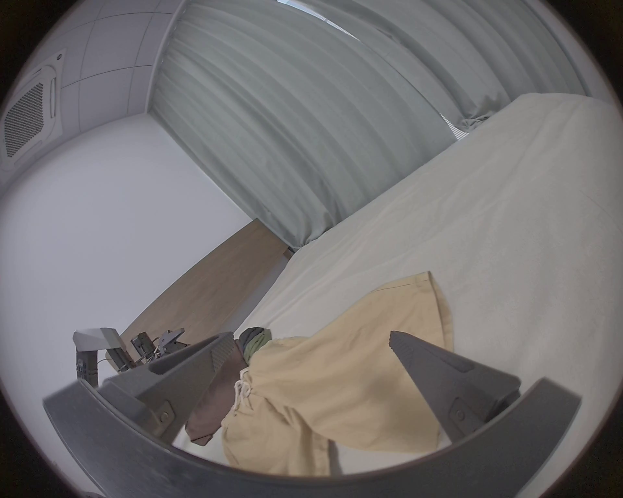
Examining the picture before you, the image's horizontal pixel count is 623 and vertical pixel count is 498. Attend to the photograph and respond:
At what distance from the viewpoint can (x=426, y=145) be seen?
0.70 metres

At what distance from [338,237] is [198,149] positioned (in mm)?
1489

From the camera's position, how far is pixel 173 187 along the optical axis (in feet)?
3.70

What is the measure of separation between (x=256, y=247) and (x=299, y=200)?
50.7 cm

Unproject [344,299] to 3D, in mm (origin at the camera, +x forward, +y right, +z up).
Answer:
(407, 83, -125)

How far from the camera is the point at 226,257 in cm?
113.3

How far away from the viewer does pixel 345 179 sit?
1008 mm

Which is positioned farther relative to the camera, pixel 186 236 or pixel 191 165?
pixel 191 165

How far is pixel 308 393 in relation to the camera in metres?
0.20

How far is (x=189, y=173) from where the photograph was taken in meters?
1.27

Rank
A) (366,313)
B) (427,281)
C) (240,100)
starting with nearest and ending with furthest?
(427,281) < (366,313) < (240,100)

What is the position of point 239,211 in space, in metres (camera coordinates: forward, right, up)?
(1.467, -0.665, 0.356)

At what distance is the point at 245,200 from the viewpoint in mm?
1380

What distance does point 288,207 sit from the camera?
130.8 cm

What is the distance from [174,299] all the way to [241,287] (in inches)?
17.67

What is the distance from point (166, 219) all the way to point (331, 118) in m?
1.32

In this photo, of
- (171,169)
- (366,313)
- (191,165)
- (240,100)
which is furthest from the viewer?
(191,165)

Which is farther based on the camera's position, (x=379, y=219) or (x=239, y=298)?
(x=239, y=298)

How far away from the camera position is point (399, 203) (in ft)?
1.97

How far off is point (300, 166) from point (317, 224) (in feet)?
1.44

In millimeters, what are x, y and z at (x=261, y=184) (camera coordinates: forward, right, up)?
(1270, -399, 521)

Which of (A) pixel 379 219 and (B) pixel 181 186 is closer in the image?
(A) pixel 379 219

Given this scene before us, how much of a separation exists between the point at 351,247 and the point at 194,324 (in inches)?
37.78
